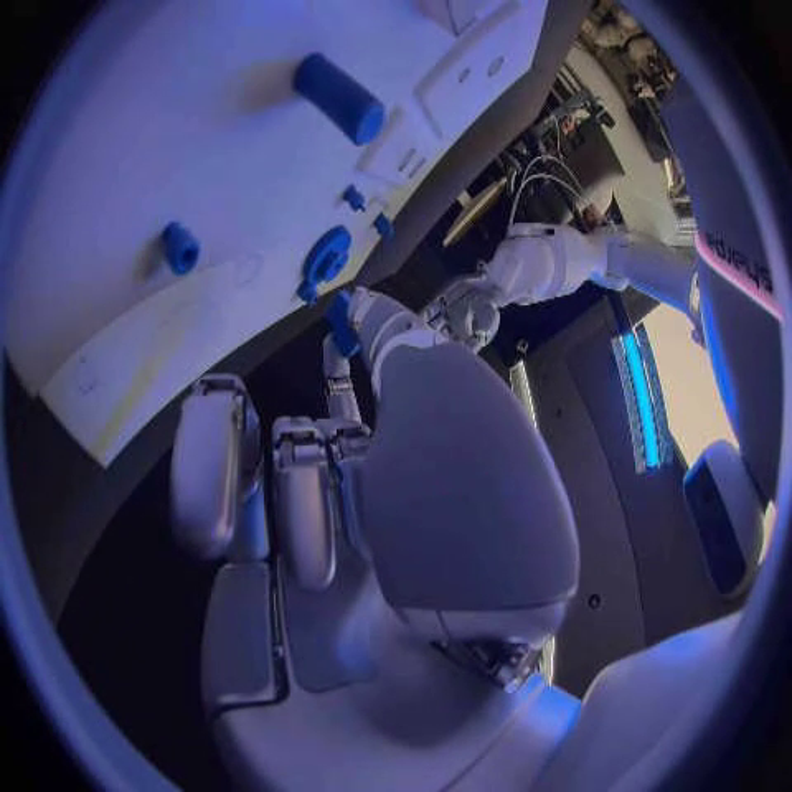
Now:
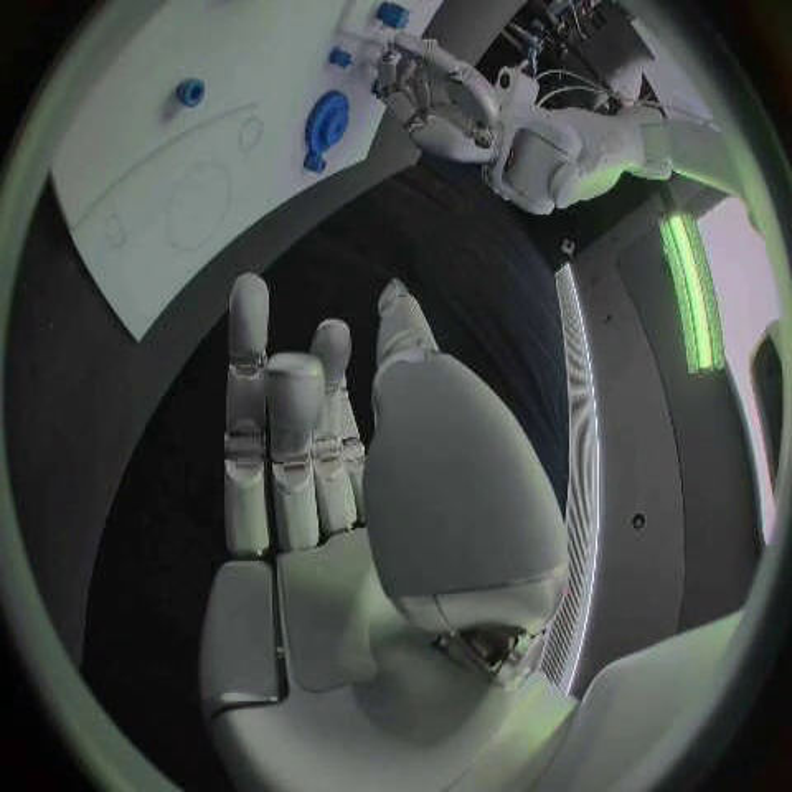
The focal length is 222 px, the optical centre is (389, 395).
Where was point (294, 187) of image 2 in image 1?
[282, 313]
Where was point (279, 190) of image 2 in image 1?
[267, 318]
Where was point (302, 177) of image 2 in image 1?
[292, 303]
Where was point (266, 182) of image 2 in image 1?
[256, 313]
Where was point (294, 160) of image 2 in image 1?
[288, 290]
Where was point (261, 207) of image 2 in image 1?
[247, 334]
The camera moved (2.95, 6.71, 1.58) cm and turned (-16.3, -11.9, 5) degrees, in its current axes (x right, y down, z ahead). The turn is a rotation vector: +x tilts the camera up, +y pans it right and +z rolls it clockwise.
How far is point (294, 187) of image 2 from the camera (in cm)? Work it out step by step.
In image 1: (282, 313)
Lens distortion: too large to triangulate
Estimated depth ≈ 20.7 cm
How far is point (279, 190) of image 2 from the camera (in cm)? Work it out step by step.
In image 1: (267, 318)
Lens distortion: too large to triangulate
Estimated depth ≈ 18.8 cm
